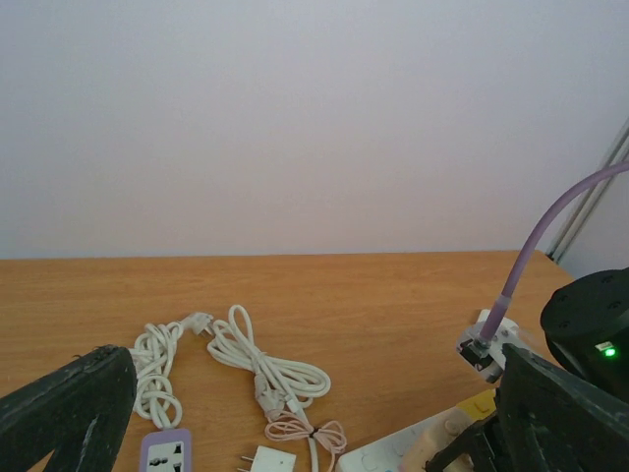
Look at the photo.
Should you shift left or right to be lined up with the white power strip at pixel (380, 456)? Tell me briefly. My answer: right.
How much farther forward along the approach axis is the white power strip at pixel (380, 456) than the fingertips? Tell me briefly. That'd be 198 millimeters.
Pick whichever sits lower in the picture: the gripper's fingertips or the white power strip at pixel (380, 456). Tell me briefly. In the picture, the white power strip at pixel (380, 456) appears lower than the gripper's fingertips.
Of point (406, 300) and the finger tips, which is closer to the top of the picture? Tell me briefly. Point (406, 300) is nearer the top of the picture than the finger tips.
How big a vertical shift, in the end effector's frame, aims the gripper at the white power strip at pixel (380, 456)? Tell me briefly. It's 328 millimeters down.
